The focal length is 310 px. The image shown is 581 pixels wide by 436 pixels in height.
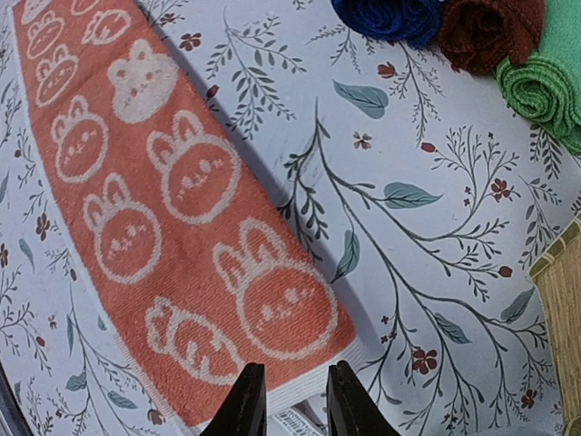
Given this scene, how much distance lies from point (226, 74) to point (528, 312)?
0.767 feet

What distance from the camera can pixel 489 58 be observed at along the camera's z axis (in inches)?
5.45

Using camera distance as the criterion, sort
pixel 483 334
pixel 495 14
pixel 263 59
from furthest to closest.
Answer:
pixel 263 59 → pixel 483 334 → pixel 495 14

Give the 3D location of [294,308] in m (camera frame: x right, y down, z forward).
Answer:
(0.001, 0.042, 0.137)

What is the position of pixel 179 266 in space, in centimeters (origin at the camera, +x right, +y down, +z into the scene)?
(-6.1, 2.7, 15.7)

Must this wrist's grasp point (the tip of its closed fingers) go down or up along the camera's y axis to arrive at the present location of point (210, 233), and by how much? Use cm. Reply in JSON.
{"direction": "up", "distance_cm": 4.3}

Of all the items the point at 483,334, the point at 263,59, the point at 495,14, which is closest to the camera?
the point at 495,14

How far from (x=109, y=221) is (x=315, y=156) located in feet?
0.415

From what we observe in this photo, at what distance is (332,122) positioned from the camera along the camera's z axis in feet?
0.537

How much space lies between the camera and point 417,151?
0.518 feet

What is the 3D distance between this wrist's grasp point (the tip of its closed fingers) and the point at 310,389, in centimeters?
5.4

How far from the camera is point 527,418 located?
0.132m

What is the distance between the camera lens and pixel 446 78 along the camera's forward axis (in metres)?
0.161

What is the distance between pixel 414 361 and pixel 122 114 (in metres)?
0.226

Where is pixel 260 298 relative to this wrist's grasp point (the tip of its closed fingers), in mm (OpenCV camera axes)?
(-16, -13, 49)

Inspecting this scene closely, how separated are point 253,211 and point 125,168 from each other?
0.088 meters

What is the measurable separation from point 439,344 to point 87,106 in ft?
0.866

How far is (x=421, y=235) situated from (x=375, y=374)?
7.8cm

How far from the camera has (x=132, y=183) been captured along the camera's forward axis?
0.540 feet

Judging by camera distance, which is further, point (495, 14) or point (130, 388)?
point (130, 388)

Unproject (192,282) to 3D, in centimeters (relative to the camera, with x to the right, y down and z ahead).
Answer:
(-5.3, 3.6, 15.6)

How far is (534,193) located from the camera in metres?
0.149

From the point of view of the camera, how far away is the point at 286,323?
13.8cm

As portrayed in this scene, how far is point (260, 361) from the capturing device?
0.465ft

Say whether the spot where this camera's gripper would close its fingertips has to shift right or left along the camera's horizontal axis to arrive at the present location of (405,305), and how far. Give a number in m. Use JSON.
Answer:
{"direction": "right", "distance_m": 0.058}
